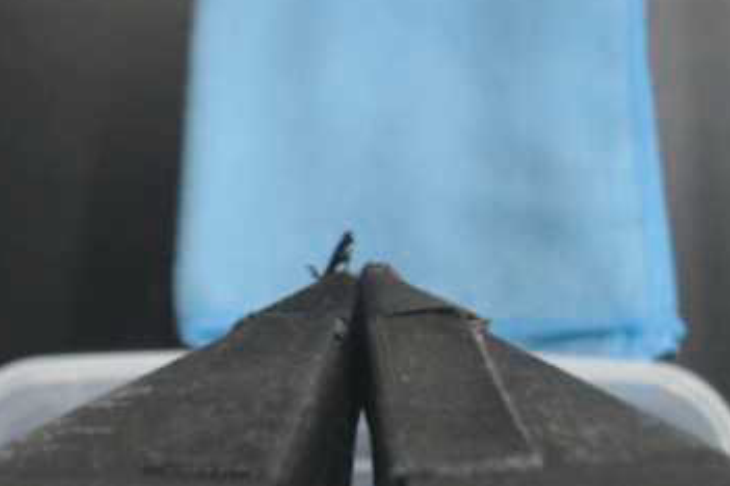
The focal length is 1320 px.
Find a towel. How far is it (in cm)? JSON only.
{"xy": [421, 138], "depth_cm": 43.2}
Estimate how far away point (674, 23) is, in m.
0.456
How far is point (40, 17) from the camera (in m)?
0.470
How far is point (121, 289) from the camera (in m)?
0.426
